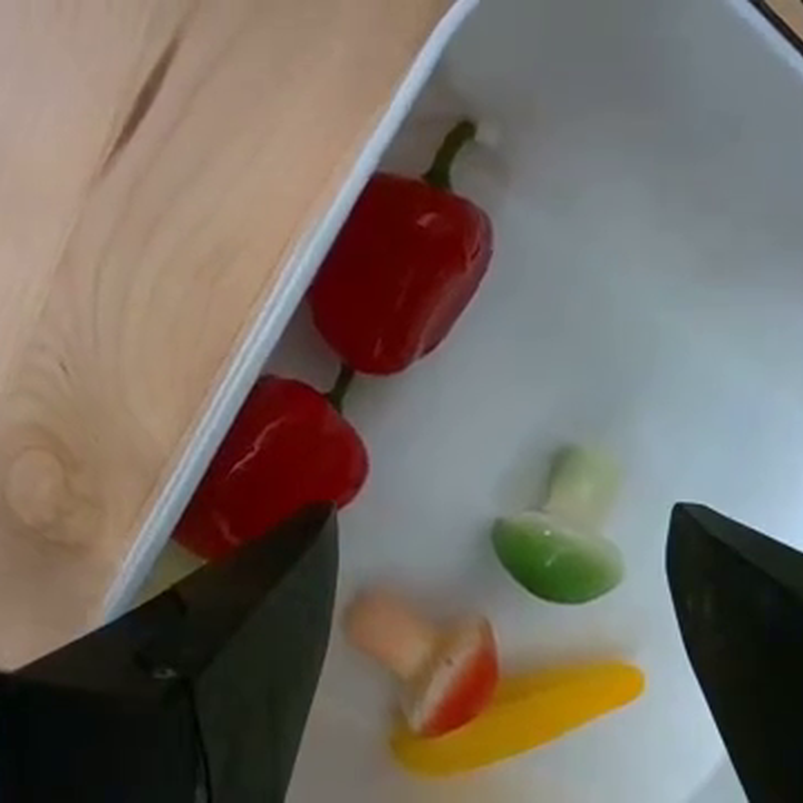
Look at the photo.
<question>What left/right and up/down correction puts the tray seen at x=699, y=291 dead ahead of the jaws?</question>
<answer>right 5.7cm, then up 2.3cm</answer>
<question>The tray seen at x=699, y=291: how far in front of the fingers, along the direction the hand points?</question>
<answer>7.4cm</answer>
